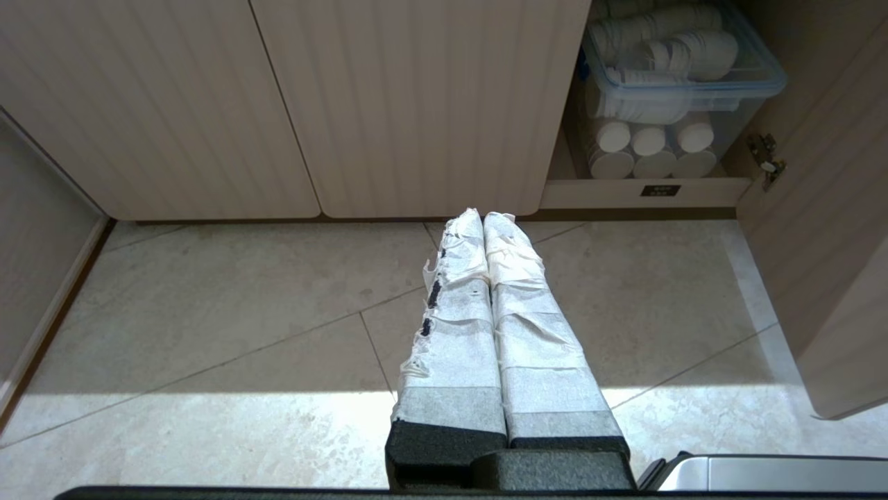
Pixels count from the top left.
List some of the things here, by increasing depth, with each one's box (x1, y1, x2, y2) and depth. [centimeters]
beige wooden cabinet: [0, 0, 320, 220], 68.2 cm
beige wooden cabinet: [253, 0, 589, 217], 68.6 cm
clear plastic storage box: [564, 0, 786, 179], 72.1 cm
beige wooden cabinet: [541, 0, 888, 418], 72.5 cm
white paper cup stack: [595, 69, 691, 125], 76.2 cm
white paper cup stack: [617, 38, 692, 78], 79.4 cm
white paper cup stack: [672, 112, 714, 153], 81.3 cm
beige wooden cabinet: [0, 111, 107, 411], 81.7 cm
white paper cup stack: [592, 118, 631, 152], 81.8 cm
white paper cup stack: [673, 30, 739, 81], 82.4 cm
white paper cup stack: [630, 124, 665, 156], 82.7 cm
white paper cup stack: [589, 19, 623, 65], 83.3 cm
white paper cup stack: [632, 149, 676, 179], 87.6 cm
white paper cup stack: [590, 150, 635, 179], 87.7 cm
white paper cup stack: [672, 148, 717, 178], 87.8 cm

